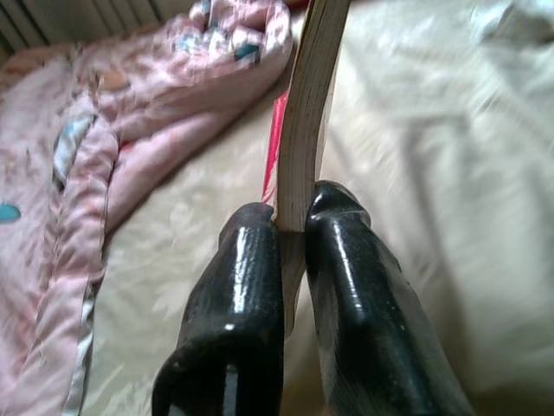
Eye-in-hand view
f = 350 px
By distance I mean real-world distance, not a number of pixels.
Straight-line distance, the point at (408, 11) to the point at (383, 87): 0.283m.
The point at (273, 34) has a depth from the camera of 0.586m.
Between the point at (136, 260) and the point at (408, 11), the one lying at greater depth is the point at (408, 11).
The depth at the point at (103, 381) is 0.226m.
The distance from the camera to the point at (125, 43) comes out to 0.952m.
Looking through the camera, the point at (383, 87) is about 0.435m away.
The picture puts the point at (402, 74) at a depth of 0.448m.
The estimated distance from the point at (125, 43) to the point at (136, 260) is 0.866m.
